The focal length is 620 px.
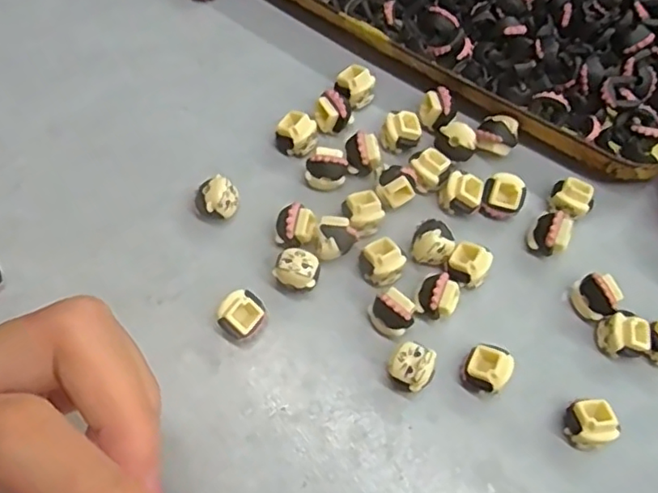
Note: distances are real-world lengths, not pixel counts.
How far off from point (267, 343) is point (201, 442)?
40 mm

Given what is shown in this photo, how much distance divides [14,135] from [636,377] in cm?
25.9

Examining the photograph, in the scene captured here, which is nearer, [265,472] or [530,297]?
[265,472]

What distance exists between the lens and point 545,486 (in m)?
0.21

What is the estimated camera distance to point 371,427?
21.3 cm

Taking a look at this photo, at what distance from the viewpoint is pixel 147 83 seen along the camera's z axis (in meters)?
0.27

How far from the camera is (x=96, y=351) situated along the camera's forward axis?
0.443 feet

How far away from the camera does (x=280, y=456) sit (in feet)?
0.68

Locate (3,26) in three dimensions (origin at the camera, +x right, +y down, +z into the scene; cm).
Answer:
(-14.4, -9.8, 27.3)

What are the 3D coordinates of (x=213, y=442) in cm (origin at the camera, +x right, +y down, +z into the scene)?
(-3.9, 6.6, 20.7)

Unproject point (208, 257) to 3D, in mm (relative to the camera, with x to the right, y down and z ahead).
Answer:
(-46, 4, 235)

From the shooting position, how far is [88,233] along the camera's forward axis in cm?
23.6

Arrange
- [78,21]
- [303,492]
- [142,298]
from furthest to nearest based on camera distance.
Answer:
[78,21], [142,298], [303,492]

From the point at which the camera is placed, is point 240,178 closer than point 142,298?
No

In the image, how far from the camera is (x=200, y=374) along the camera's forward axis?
0.706 feet

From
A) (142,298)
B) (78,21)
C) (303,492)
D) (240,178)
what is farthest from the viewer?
(78,21)

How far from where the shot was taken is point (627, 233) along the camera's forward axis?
247 millimetres

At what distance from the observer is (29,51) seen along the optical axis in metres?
0.27

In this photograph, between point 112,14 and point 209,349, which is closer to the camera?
point 209,349

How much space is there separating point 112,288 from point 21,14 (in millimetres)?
142

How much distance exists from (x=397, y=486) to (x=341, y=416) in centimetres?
3.0

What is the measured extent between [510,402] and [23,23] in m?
0.26

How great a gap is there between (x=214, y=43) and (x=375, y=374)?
0.533 ft
